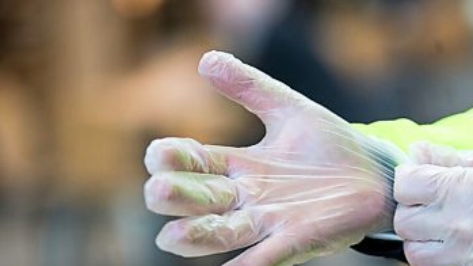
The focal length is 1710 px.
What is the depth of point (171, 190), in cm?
109.2
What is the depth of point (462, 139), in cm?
124.8
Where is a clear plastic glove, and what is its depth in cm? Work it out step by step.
Pixel: (270, 182)
Endpoints: (145, 196), (392, 171)
Size in pixels = sqrt((392 - 145)**2 + (196 - 171)**2) = 248 px
Actual size ~ 17.0 cm
Depth = focal length * actual size / size in pixels = 1710 * 17.0 / 248 = 117.2 cm
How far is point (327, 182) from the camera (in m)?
1.189
